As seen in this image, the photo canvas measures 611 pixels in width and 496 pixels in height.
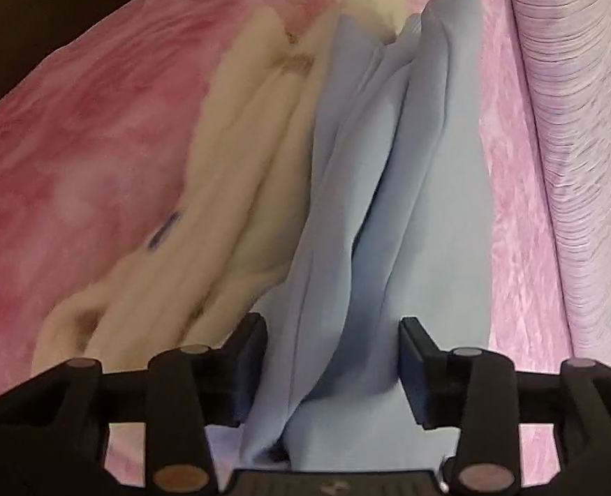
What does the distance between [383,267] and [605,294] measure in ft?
3.590

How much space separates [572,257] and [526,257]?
0.217 m

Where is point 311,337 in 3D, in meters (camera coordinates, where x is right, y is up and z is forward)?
(0.001, -0.023, 0.132)

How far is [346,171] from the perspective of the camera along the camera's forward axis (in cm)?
15.5

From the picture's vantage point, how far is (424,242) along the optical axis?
0.162 m

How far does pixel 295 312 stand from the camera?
13.4 cm

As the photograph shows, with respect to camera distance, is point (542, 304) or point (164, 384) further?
point (542, 304)

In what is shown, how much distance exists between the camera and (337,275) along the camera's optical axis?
13.9cm

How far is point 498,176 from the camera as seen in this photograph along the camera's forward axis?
2.065 feet

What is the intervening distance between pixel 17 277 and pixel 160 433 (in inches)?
5.56

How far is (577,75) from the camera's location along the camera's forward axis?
2.133ft

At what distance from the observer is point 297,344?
0.429 feet

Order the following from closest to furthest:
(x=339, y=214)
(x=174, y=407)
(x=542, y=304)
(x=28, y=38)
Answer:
(x=174, y=407)
(x=339, y=214)
(x=28, y=38)
(x=542, y=304)

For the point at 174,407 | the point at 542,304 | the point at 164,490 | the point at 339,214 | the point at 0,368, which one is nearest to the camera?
the point at 164,490

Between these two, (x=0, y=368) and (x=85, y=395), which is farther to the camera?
(x=0, y=368)

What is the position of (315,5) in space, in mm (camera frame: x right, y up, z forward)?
(5, 147, 293)

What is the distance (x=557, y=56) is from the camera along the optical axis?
632mm

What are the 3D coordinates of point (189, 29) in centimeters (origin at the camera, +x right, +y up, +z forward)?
(-6.1, 11.0, 24.6)

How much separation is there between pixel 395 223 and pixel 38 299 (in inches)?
5.36

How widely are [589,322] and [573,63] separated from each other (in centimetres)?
67.2

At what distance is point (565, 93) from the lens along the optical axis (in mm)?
671

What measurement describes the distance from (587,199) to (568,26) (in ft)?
1.121

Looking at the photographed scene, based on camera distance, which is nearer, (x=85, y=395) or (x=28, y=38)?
(x=85, y=395)
